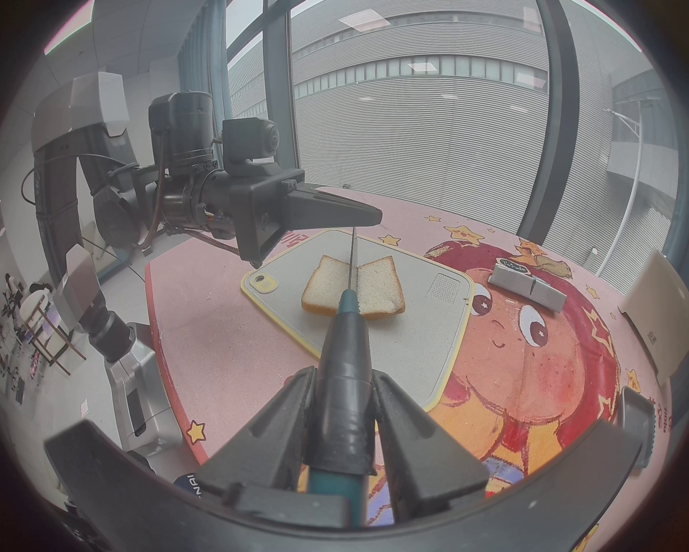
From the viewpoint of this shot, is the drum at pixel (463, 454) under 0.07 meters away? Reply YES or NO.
Not in the image.
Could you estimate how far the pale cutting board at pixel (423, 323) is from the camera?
0.176 meters.
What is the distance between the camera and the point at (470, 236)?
0.331 meters.
